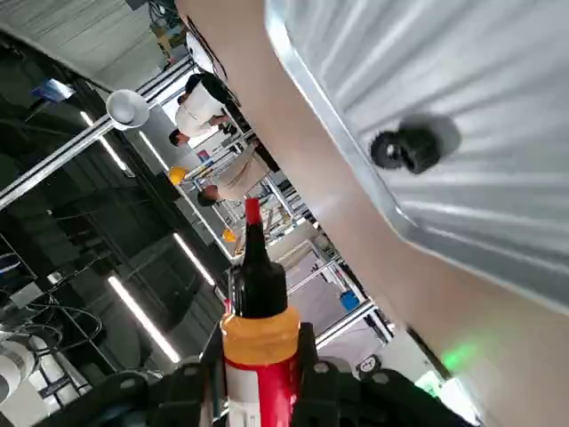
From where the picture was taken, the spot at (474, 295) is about 26 cm away.
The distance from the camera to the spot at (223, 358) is 13 cm.
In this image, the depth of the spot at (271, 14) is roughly 23 cm.
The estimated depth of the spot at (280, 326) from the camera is 13 cm.
